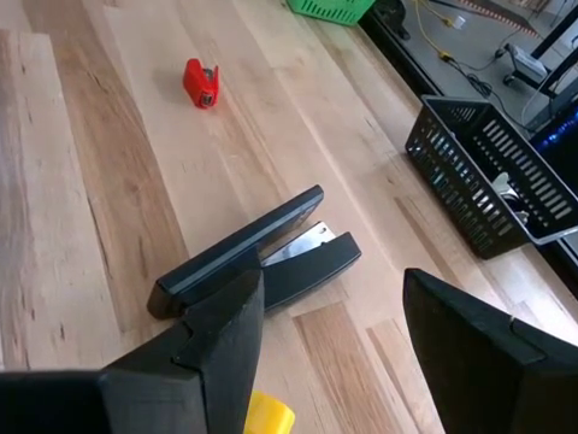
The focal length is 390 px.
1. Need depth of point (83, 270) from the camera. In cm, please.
19.8 cm.
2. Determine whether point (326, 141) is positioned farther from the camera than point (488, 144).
No.
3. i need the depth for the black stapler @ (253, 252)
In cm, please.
20.7 cm.
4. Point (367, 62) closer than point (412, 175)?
No.
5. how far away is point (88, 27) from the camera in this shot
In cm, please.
30.9 cm.
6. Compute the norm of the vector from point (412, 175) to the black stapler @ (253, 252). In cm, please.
20.9 cm.
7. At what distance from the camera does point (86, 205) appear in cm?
21.9 cm.
